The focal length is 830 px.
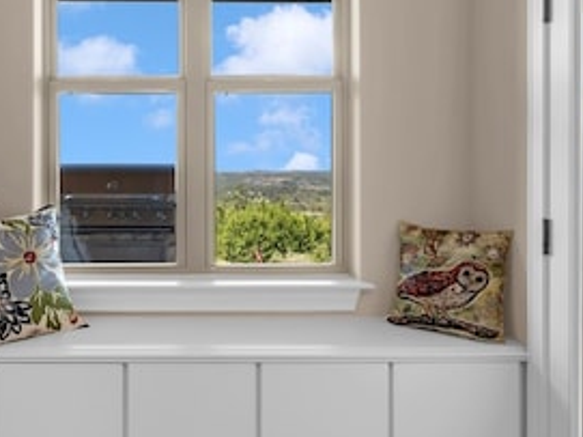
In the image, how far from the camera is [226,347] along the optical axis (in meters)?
2.43

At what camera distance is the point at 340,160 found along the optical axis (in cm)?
302

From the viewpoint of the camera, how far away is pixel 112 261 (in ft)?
9.67

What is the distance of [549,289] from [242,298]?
980 mm

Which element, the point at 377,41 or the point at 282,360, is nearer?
the point at 282,360

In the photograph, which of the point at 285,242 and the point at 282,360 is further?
the point at 285,242

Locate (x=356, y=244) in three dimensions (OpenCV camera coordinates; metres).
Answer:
(0.22, 0.09, 2.96)

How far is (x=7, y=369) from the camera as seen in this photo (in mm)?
2312

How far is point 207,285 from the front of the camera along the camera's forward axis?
2806 millimetres

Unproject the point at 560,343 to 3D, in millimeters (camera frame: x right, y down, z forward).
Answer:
(692, 320, 2290)

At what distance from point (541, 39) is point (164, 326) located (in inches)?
55.8

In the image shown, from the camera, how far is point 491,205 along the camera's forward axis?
2720 millimetres

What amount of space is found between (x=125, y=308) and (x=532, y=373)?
1.27m

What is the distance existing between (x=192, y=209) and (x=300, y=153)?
440 mm

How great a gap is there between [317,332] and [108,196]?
90 cm

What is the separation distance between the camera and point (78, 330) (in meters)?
2.57

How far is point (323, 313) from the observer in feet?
9.44

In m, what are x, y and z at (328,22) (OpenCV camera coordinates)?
(0.13, -0.71, 3.01)

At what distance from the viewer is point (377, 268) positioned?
2.90 metres

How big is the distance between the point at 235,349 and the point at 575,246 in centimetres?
95

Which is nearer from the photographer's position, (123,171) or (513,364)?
(513,364)
